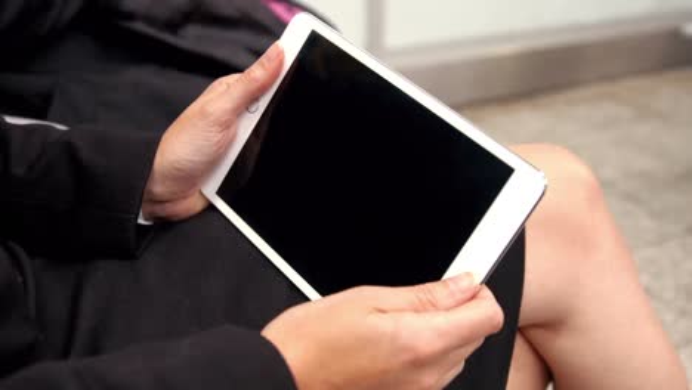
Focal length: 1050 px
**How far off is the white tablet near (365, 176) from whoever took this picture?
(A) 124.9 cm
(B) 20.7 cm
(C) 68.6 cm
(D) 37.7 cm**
C

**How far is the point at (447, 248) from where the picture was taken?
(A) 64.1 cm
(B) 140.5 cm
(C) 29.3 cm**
A

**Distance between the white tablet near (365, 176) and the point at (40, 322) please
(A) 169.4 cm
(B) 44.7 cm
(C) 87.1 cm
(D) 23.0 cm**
D

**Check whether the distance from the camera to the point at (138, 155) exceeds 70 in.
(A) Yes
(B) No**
B

